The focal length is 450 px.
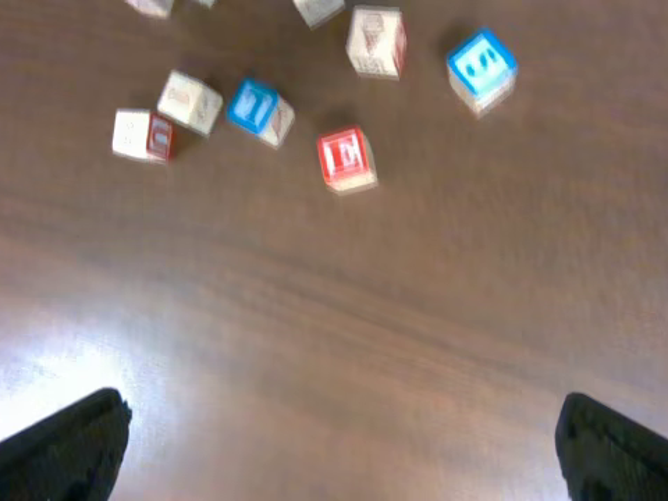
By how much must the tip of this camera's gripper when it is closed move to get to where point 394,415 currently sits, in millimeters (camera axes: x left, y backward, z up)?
(-40, -210, -77)

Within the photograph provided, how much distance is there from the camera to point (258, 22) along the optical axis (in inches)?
13.78

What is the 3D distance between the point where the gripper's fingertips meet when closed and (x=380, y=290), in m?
0.219

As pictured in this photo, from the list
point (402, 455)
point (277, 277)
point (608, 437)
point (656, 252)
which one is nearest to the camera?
point (608, 437)

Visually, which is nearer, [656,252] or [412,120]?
[656,252]

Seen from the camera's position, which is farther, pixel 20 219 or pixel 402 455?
pixel 20 219

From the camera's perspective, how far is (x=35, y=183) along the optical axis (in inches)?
15.94

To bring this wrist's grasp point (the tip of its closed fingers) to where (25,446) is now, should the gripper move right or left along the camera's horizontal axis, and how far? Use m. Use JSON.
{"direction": "left", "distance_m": 0.048}

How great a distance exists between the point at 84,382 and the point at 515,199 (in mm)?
367

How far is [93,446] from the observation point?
0.084m

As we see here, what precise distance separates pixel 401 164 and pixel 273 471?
0.238 metres

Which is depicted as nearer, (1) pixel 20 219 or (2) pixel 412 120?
(2) pixel 412 120

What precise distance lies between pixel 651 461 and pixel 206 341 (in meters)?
0.318

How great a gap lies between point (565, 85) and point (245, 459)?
0.340m

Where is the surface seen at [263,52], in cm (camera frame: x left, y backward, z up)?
(5.4, -34.7, 15.3)

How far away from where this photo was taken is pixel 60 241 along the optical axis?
0.393 metres

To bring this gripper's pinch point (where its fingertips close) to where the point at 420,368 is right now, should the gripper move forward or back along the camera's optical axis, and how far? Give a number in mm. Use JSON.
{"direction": "forward", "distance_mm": 206}

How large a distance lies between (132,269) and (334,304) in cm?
17.4

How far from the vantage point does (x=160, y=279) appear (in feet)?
1.189

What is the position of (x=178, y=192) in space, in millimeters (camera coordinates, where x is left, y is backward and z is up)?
(124, -362, 46)

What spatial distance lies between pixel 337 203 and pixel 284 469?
0.195 metres

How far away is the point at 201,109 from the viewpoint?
0.334 metres

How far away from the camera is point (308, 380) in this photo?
0.323 metres

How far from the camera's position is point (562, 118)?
0.284 m

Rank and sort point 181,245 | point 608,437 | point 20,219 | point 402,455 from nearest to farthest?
point 608,437
point 402,455
point 181,245
point 20,219

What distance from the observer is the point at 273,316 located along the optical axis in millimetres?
333

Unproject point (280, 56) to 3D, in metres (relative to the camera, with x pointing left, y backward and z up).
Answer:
(0.041, -0.343, 0.148)
